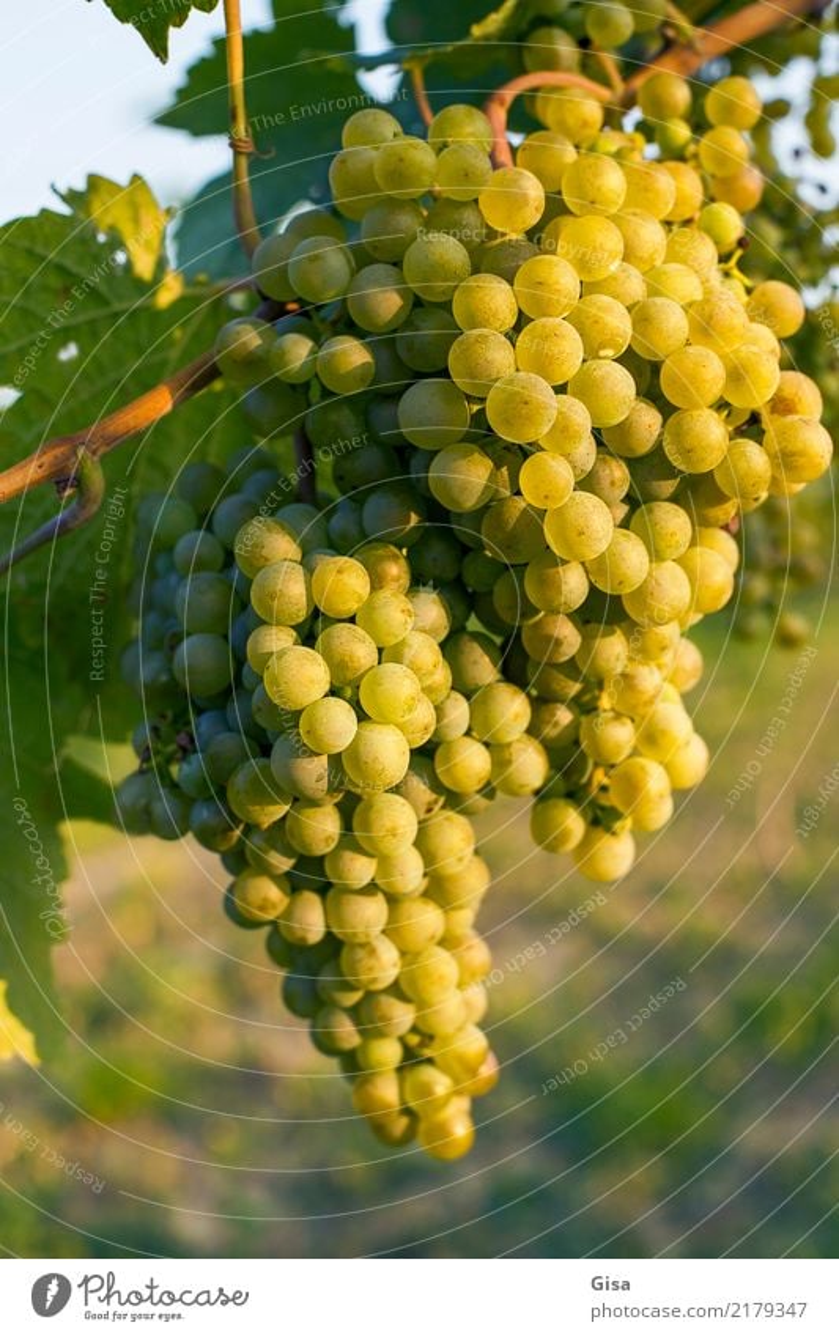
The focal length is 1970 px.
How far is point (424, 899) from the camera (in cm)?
41.7
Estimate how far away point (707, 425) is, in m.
0.376
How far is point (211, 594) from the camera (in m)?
0.401
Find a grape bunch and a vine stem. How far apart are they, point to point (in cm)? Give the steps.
Grape bunch: pixel (465, 548), depth: about 39.1 cm
Vine stem: pixel (526, 85), depth: about 41.1 cm
Difference in the image plane: about 9.9 cm
Depth difference = 41.1 - 39.1 = 2.0 cm
Straight-line distance = sqrt(difference in the image plane^2 + depth difference^2) = sqrt(9.9^2 + 2.0^2) = 10.1 cm
